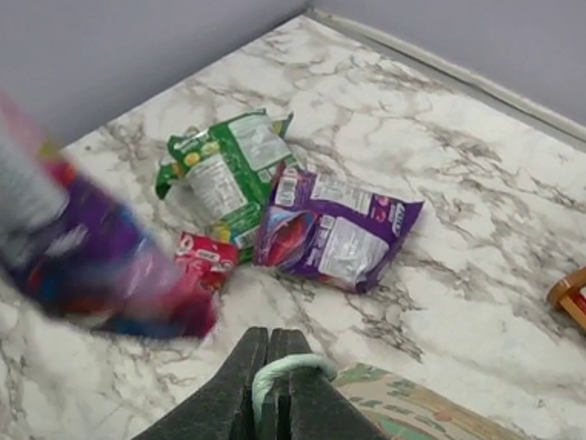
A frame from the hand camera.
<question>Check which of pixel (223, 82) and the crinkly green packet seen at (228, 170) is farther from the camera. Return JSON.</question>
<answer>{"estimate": "pixel (223, 82)"}</answer>
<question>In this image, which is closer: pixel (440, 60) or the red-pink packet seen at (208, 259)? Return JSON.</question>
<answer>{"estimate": "red-pink packet seen at (208, 259)"}</answer>
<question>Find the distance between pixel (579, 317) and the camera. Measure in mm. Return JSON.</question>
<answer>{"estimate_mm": 505}</answer>
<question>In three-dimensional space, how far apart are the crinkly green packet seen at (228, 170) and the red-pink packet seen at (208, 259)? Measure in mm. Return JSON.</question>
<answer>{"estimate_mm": 96}</answer>
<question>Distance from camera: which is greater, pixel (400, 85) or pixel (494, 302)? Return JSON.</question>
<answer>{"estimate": "pixel (400, 85)"}</answer>
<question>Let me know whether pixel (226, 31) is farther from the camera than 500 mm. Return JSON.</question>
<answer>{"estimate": true}</answer>
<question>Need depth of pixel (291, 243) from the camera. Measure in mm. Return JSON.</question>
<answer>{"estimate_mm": 577}</answer>
